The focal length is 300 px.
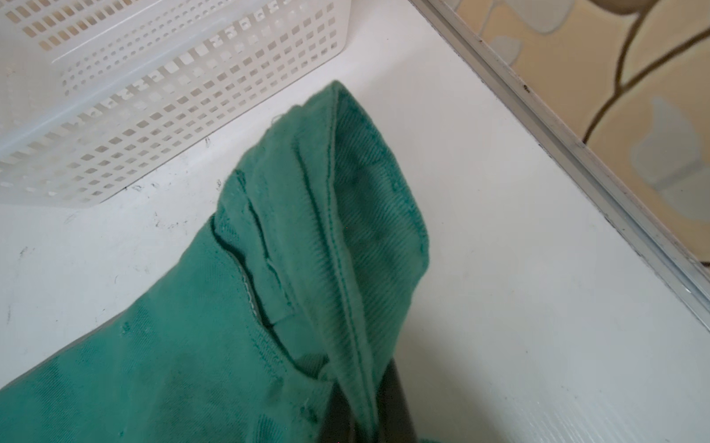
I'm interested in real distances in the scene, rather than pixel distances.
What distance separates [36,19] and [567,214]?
506 millimetres

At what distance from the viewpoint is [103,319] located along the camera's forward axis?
0.773 ft

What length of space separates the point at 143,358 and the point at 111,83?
15.1 centimetres

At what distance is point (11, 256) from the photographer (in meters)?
0.27

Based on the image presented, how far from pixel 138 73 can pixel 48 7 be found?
0.805ft

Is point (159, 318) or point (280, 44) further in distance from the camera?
point (280, 44)

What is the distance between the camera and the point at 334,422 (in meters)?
0.07

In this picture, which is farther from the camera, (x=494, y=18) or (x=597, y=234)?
(x=494, y=18)

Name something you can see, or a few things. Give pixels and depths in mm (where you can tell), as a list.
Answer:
- white perforated basket (136, 87): 183 mm
- trousers (159, 385)
- aluminium rail (619, 187): 257 mm

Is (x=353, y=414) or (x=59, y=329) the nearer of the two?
(x=353, y=414)

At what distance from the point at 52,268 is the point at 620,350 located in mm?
423

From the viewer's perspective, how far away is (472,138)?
239mm

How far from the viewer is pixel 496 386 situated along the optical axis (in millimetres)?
188

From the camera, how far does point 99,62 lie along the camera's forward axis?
313 millimetres

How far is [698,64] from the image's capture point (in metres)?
0.17

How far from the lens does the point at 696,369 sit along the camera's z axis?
0.578ft

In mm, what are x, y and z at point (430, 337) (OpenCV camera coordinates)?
(51, 72, 202)

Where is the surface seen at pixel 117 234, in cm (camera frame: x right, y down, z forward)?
(-20.0, 1.0, 25.7)
